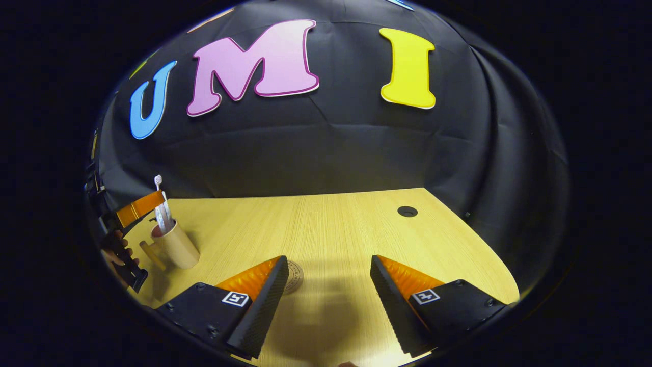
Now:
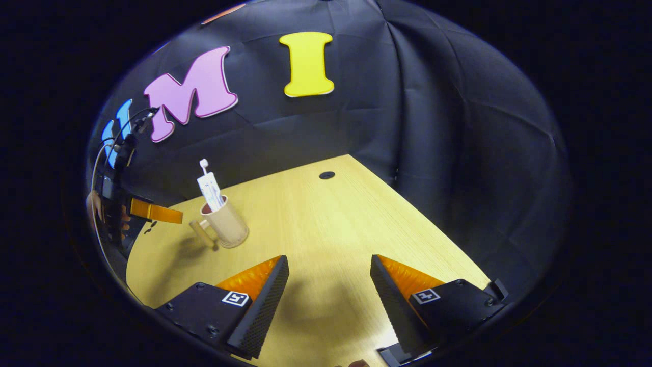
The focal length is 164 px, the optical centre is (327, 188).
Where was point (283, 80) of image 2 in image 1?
[381, 78]
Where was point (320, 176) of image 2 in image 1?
[398, 211]
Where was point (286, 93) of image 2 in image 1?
[382, 94]
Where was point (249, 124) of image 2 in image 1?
[325, 122]
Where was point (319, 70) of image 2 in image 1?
[422, 78]
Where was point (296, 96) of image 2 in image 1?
[392, 101]
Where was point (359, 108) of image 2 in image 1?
[451, 136]
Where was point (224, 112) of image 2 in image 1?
[296, 96]
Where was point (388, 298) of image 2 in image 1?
on the gripper
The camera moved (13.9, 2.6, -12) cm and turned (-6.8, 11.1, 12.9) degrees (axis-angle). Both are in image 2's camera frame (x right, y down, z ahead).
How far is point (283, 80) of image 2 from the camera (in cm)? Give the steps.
Same point in image 1: (381, 78)
Lens distortion: too large to triangulate
Estimated depth ≈ 40.1 cm
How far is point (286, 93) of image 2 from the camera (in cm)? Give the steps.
Same point in image 1: (382, 94)
Lens distortion: too large to triangulate
Estimated depth ≈ 43.5 cm
